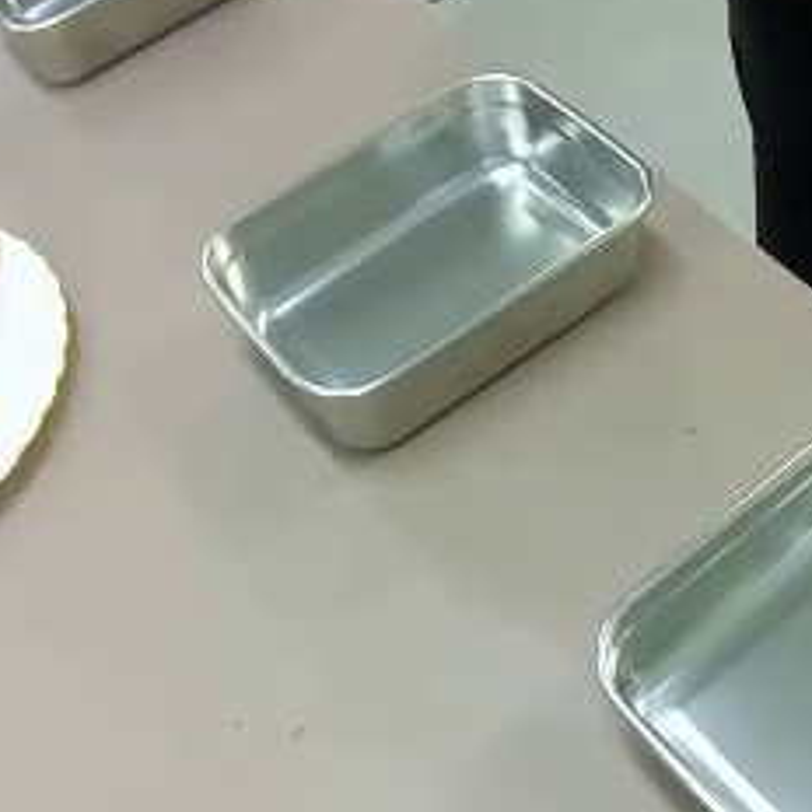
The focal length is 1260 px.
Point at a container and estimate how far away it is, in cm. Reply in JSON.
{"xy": [421, 264], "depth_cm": 59.4}
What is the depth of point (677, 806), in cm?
45.8
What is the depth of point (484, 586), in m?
0.511
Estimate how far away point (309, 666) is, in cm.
49.8
